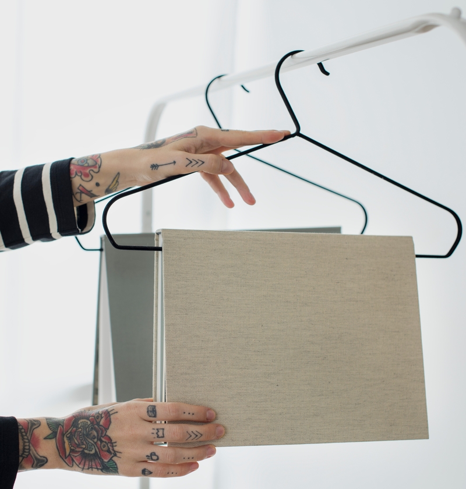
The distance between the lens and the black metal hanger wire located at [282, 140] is 81.8 cm.
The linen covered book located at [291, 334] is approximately 30.6 cm in width.
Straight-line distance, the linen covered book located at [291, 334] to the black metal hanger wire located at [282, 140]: 23.4 cm.
